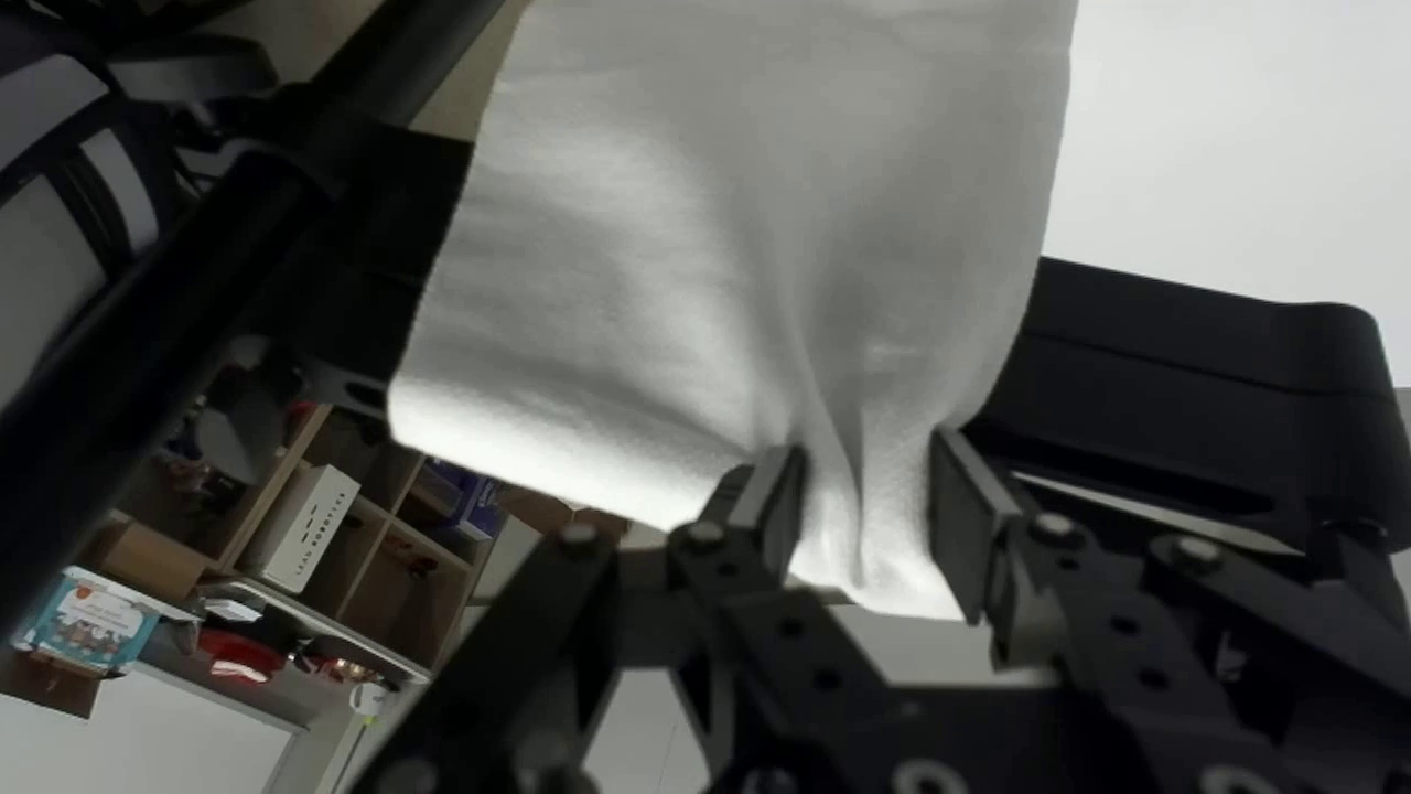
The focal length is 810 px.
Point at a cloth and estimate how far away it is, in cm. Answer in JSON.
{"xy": [707, 220], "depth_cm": 17.8}
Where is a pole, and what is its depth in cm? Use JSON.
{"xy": [186, 260], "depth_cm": 19.6}
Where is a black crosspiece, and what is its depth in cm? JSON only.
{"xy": [1213, 375], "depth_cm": 17.2}
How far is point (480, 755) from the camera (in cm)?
8.2
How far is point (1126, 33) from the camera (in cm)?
49.8
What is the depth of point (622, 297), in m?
0.176
